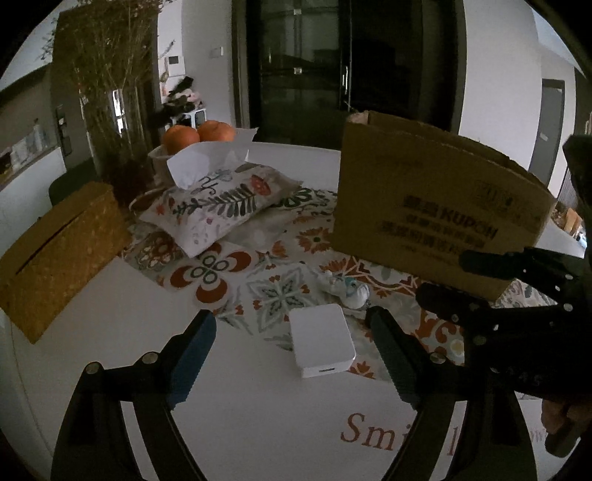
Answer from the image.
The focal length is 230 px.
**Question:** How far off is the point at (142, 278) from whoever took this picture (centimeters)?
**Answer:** 23.5 centimeters

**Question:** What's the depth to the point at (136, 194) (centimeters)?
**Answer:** 36.4 centimeters

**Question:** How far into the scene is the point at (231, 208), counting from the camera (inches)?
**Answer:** 10.8 inches

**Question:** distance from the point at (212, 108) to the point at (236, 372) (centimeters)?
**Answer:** 193.9 centimeters

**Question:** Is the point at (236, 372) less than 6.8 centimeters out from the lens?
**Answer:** no

